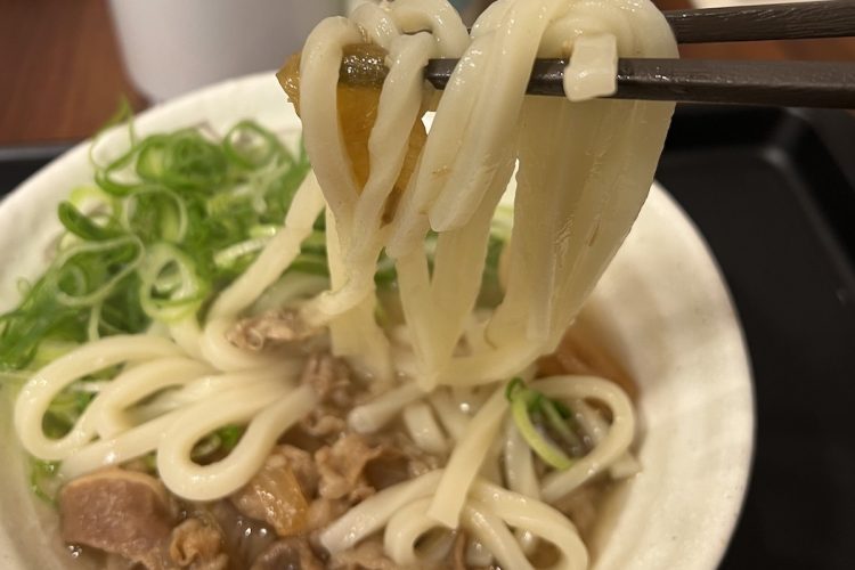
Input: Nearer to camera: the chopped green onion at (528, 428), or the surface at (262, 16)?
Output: chopped green onion at (528, 428)
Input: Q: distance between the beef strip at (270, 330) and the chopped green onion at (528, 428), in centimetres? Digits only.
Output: 5.9
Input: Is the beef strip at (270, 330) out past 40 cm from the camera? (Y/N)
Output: N.
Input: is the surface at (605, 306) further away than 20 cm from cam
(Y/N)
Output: Y.
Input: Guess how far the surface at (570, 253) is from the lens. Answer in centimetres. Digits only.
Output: 22.0
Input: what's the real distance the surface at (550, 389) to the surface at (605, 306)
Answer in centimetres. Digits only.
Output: 2.8
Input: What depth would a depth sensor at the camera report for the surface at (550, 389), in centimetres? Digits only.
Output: 26.0
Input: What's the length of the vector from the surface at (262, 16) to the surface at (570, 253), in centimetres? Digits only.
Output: 15.9
